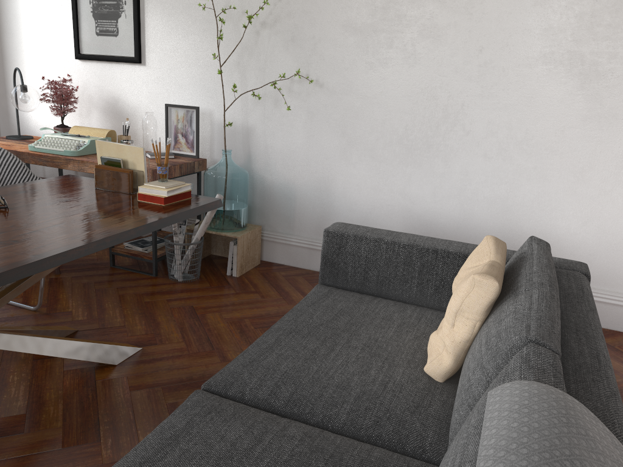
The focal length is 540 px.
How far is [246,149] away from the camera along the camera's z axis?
401 centimetres

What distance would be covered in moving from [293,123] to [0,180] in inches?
74.9

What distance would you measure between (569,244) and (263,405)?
7.95ft

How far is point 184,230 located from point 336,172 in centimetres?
113

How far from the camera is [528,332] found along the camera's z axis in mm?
1409

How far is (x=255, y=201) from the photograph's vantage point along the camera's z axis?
13.4 ft

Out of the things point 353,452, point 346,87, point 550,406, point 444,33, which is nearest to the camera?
point 550,406

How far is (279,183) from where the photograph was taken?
13.0ft

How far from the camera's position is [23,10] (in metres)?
4.45

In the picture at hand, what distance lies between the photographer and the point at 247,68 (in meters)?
3.84

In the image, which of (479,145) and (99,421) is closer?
(99,421)

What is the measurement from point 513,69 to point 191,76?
2.25 meters

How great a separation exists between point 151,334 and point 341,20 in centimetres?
229

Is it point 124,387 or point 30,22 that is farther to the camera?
point 30,22

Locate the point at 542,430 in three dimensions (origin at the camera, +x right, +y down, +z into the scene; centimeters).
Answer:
(41, 33, 95)

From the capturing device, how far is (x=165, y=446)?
1.47m

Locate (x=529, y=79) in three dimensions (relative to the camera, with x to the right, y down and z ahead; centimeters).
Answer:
(129, -98, 319)

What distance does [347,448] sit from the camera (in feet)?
5.01

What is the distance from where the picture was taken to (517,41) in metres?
3.16

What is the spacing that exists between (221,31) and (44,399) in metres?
2.44

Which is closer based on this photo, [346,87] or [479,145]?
[479,145]

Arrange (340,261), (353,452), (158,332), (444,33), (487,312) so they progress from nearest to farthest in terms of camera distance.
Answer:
(353,452) → (487,312) → (340,261) → (158,332) → (444,33)

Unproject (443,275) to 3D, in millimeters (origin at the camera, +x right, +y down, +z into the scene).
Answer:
(622, 141, 2546)
